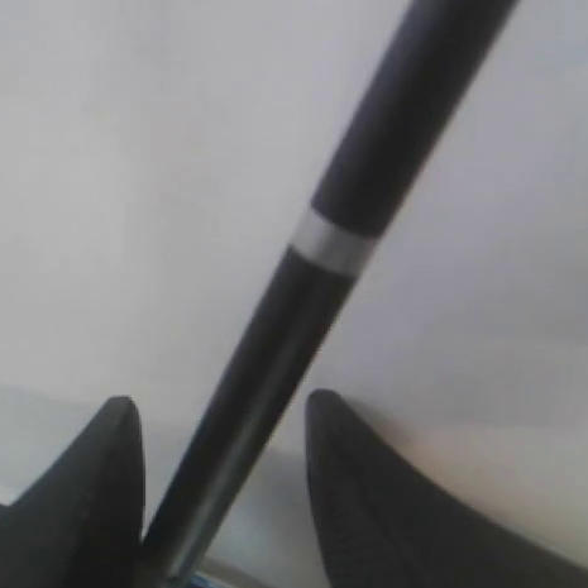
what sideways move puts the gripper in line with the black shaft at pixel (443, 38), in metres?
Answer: 0.034 m to the right
